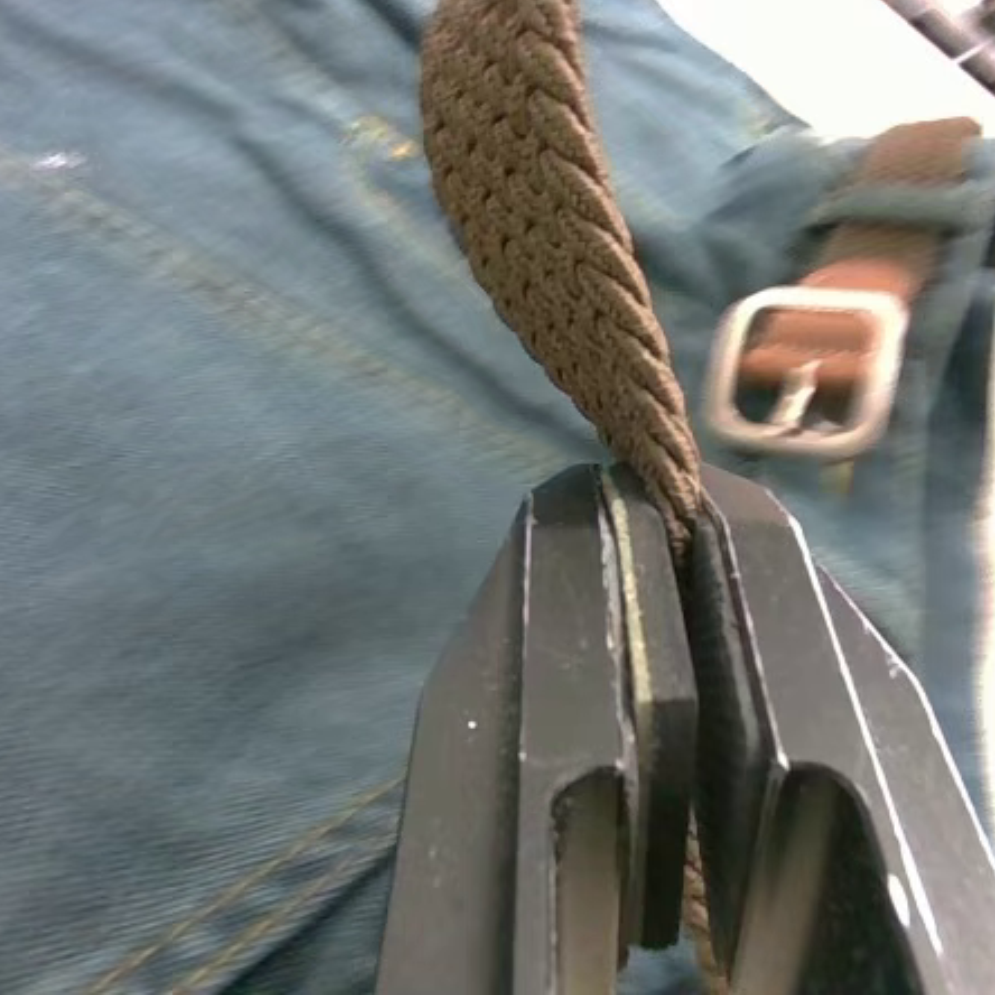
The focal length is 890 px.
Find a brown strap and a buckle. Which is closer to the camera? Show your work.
Brown strap: pixel (868, 256), depth ≈ 25.3 cm
Buckle: pixel (785, 433), depth ≈ 21.3 cm
Compare the depths: 21.3 < 25.3
Closer: buckle
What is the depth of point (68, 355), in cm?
15.4
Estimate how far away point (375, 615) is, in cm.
15.4
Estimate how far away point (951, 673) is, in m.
0.214
